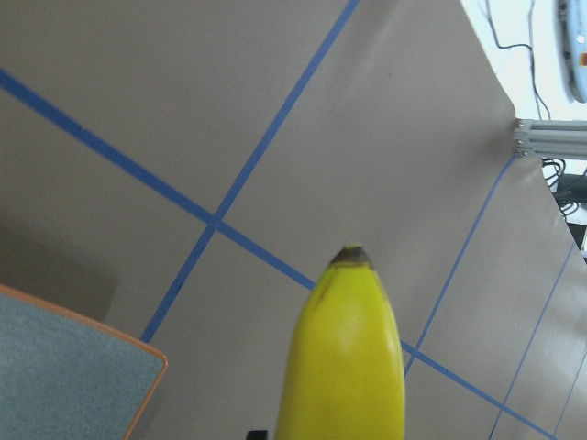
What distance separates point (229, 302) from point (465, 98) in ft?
1.395

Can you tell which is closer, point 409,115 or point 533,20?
point 409,115

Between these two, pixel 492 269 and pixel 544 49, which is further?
pixel 544 49

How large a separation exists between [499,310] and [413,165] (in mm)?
400

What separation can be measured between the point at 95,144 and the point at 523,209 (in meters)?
0.714

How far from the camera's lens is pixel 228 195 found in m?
0.397

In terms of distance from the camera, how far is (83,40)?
30.1 centimetres

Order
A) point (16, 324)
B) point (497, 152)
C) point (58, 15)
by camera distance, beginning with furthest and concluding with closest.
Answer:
1. point (497, 152)
2. point (58, 15)
3. point (16, 324)

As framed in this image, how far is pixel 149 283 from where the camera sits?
0.366 metres

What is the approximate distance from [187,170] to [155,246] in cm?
7.1

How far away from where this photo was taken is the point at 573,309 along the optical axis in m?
1.029

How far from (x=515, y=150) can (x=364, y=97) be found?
1.188ft

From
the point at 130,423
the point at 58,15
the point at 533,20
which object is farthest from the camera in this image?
the point at 533,20

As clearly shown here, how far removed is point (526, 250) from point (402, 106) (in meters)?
0.468

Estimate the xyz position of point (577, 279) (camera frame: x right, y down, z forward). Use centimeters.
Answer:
(67.3, 13.6, 100.6)

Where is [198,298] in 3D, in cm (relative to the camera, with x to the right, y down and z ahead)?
(-8.9, 7.2, 39.8)

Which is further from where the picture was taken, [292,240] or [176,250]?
[292,240]

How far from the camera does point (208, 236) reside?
392mm

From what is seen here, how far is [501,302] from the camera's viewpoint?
0.782m

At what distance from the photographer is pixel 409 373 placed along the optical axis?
25.20 inches

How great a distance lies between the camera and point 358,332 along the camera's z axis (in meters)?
0.130

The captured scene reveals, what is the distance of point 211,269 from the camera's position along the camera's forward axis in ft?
1.314

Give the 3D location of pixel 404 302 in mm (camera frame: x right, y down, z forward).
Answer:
(154, 112, 596)
